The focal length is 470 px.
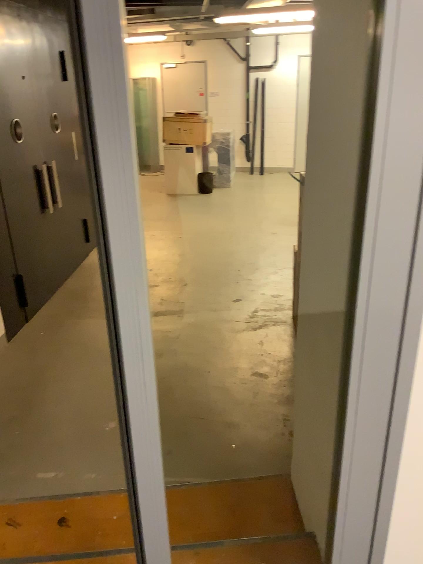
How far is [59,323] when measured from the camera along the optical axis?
3982 mm

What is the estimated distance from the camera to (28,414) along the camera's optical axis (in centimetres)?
288

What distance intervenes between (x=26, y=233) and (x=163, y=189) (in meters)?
2.55

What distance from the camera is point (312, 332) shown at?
153cm

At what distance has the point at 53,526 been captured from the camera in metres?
1.93

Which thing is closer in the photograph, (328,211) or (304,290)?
(328,211)

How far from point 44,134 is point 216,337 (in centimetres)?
249

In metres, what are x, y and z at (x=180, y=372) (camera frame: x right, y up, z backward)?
(-0.21, -0.68, -3.29)

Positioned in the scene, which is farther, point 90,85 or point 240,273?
point 240,273

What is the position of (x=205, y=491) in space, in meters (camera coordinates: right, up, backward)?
(-0.03, -0.97, -2.11)

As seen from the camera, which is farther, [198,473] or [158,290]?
[198,473]

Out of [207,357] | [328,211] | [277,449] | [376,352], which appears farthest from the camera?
[207,357]

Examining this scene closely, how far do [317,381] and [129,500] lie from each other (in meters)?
0.73

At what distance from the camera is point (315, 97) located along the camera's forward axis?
4.48ft

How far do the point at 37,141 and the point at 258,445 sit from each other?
3.20 metres

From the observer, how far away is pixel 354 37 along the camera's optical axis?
1.15 meters

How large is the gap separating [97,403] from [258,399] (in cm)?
102

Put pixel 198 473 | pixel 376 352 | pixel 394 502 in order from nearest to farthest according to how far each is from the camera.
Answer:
pixel 376 352
pixel 394 502
pixel 198 473

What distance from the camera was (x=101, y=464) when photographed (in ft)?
8.06

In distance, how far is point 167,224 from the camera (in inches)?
73.0

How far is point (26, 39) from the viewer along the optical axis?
3.81 meters

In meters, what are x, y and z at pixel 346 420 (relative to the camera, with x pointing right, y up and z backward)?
(0.29, -0.31, -0.99)

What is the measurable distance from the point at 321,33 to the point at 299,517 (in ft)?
5.87
